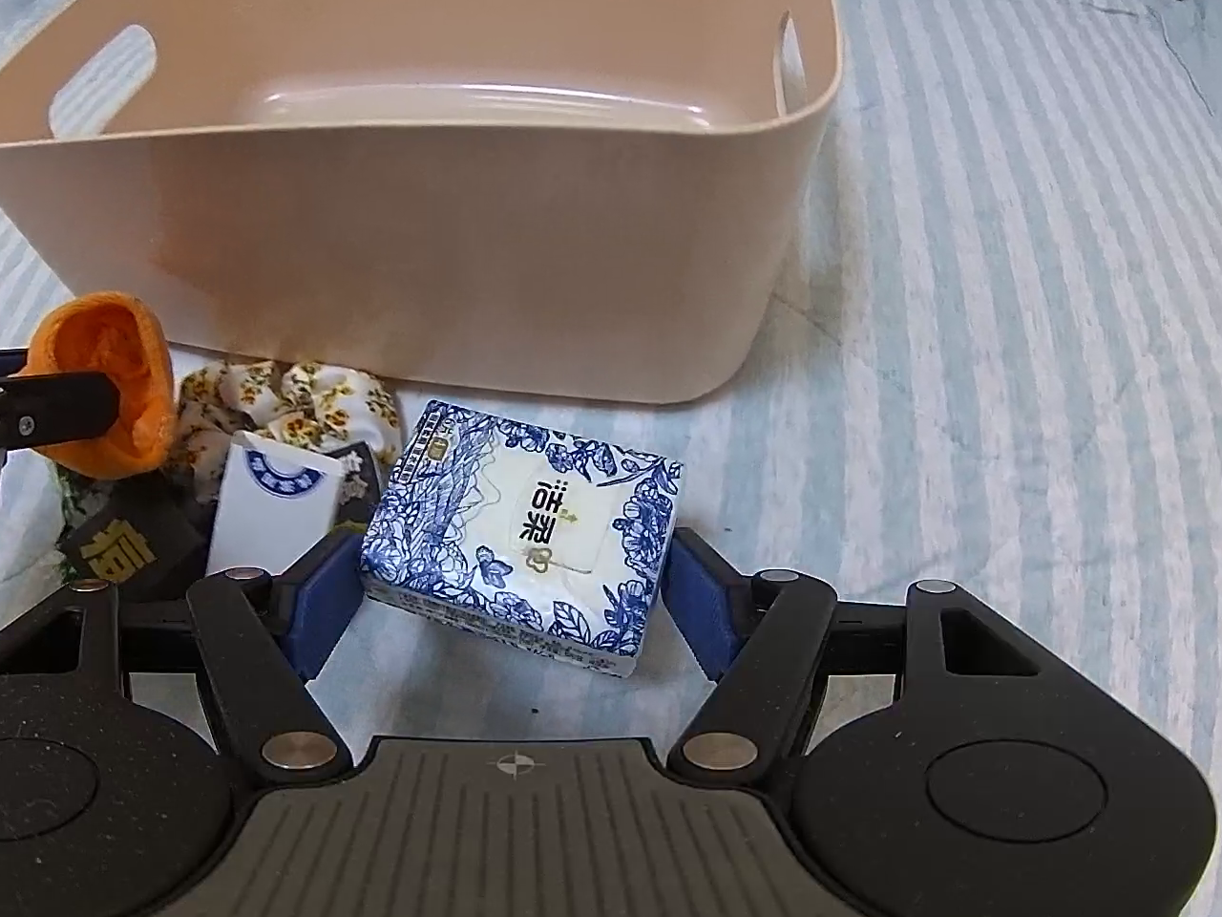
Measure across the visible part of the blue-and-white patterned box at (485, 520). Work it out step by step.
Real span ≈ 5.5 cm
Endpoints: (384, 491), (660, 572)
Apparent span = √((660 − 384)² + (572 − 491)²) = 288 px
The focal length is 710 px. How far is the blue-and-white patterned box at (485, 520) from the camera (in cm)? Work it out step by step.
Distance from the camera = focal length × real span ÷ apparent span = 710 × 5.5 ÷ 288 = 13.6 cm
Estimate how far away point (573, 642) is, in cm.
11.9
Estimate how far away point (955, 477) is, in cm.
18.7
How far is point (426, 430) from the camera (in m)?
0.143
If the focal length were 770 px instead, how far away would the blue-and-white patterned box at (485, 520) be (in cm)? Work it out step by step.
Distance from the camera = focal length × real span ÷ apparent span = 770 × 5.5 ÷ 288 = 14.7 cm
